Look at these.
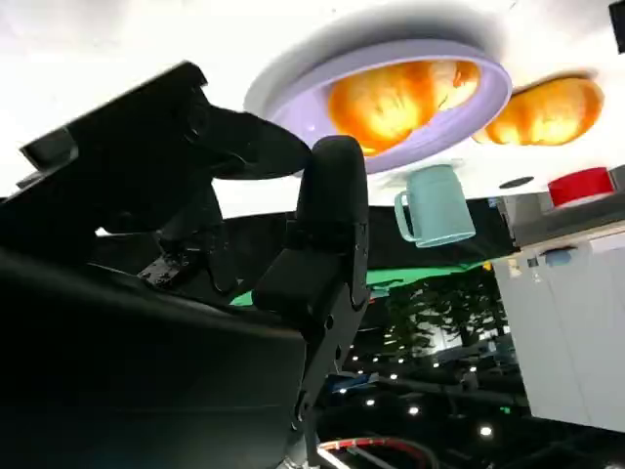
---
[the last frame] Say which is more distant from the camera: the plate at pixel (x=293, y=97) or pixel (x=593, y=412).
Pixel (x=593, y=412)
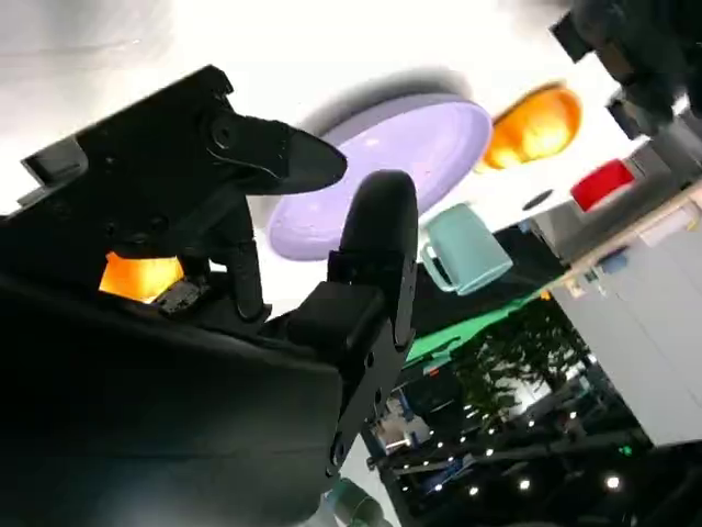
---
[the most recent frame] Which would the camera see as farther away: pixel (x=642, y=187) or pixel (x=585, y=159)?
Pixel (x=642, y=187)
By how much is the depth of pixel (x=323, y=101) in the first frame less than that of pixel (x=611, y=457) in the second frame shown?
325.4 cm
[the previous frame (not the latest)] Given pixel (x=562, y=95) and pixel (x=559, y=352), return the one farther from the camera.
Pixel (x=559, y=352)
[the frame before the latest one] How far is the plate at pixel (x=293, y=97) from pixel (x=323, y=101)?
5.9 cm
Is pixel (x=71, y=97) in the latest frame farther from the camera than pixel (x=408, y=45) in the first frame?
Nope
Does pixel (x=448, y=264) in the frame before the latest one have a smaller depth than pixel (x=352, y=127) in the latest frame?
Nope
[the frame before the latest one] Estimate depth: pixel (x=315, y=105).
28.8 cm
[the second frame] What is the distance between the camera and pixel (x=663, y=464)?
303.5 cm
